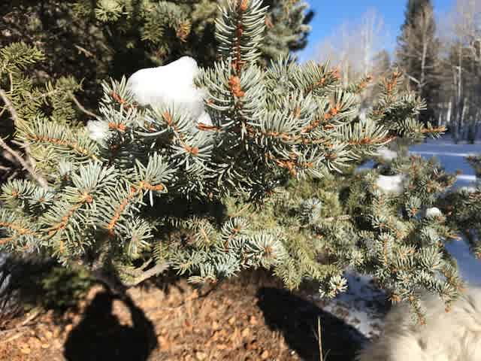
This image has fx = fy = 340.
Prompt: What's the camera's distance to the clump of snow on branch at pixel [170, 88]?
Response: 396 mm.

